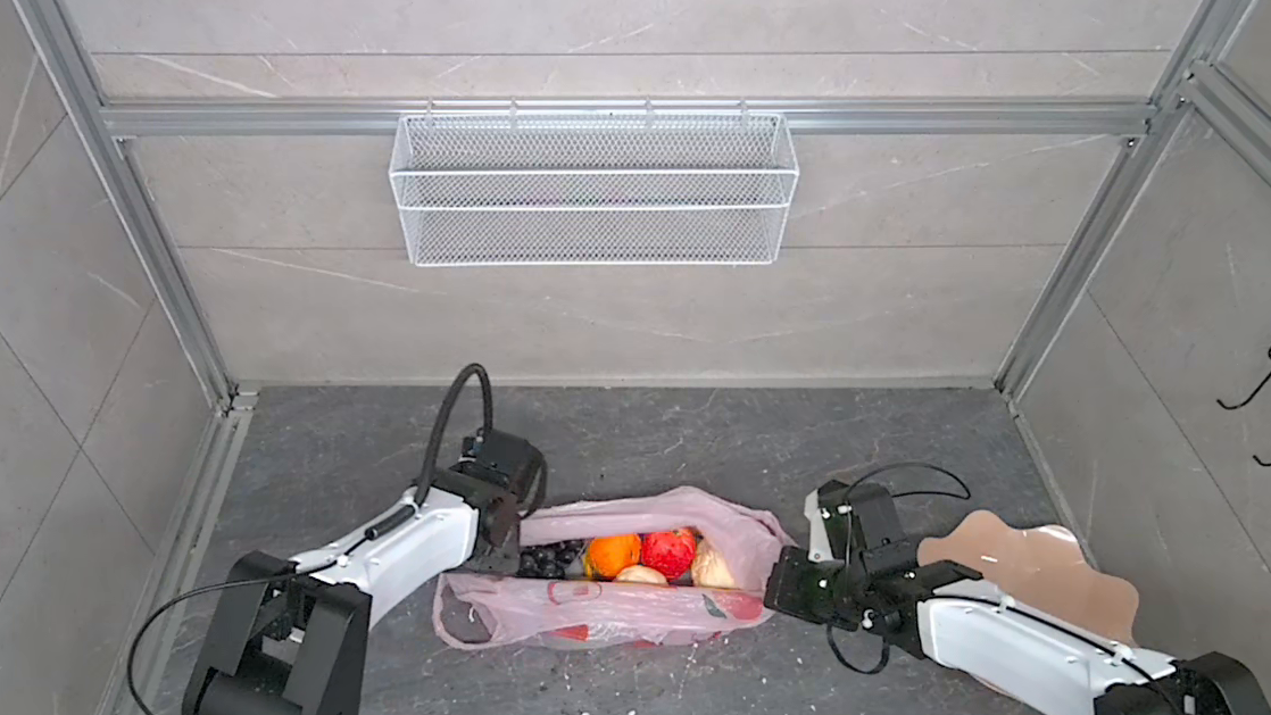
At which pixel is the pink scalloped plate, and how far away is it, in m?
(1047, 565), 0.994 m
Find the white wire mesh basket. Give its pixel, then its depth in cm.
(448, 211), 100.7 cm
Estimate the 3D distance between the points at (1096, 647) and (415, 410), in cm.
90.0
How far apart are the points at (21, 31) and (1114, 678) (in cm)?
110.4
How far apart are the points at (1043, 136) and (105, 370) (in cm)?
115.2
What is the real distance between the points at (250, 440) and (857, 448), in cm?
85.5
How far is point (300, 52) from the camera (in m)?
0.894
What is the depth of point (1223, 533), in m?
0.871
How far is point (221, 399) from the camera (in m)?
1.255
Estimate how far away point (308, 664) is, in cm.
50.7
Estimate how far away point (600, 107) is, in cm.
91.3
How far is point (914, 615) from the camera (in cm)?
65.3
